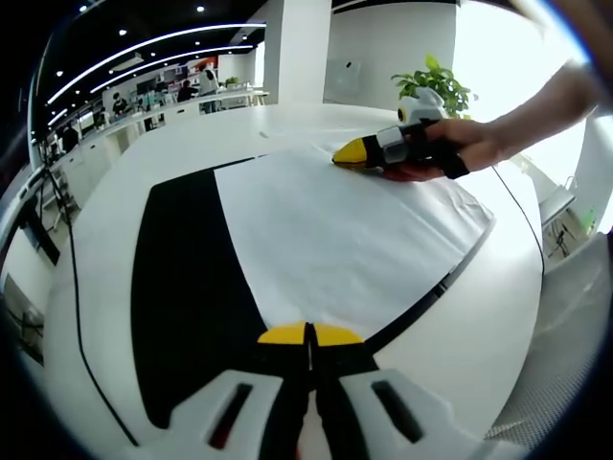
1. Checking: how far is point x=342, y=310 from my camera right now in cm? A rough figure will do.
Somewhere near 13 cm.
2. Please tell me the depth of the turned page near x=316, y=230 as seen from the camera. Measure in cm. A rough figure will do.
Roughly 19 cm.
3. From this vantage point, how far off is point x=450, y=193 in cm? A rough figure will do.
It's 26 cm away.
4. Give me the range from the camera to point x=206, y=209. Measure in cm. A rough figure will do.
Its depth is about 21 cm.
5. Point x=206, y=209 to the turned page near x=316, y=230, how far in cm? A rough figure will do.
The distance is about 13 cm.
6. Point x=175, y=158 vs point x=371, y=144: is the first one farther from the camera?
yep
